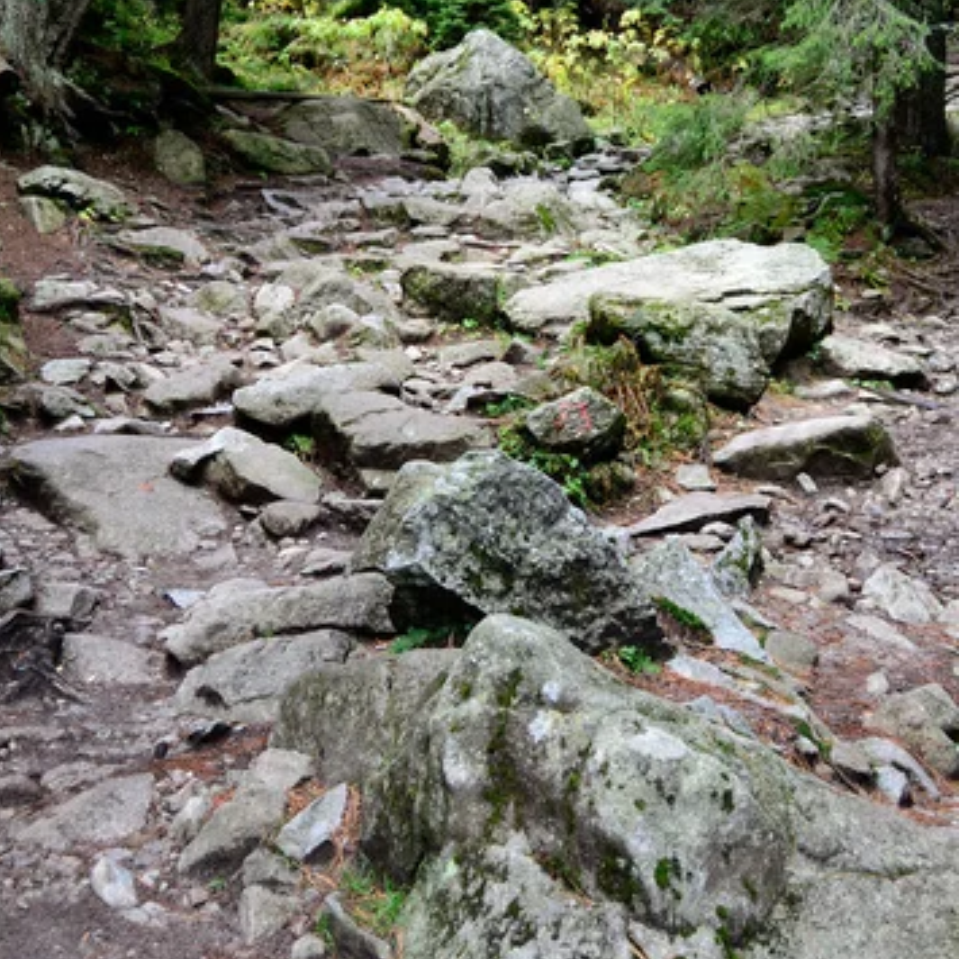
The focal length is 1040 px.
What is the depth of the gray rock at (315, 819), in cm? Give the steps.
Edges: (276, 849), (348, 791)
True size ~ 25.9 cm
Size in the image = sqrt((348 - 276)**2 + (849 - 791)**2) = 92 px
Depth = focal length * true size / size in the image = 1040 * 25.9 / 92 = 292.8 cm
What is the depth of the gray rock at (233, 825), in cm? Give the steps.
Edges: (186, 876), (278, 789)
True size ~ 36.1 cm
Size in the image = sqrt((278 - 186)**2 + (876 - 789)**2) = 127 px
Depth = focal length * true size / size in the image = 1040 * 36.1 / 127 = 295.6 cm
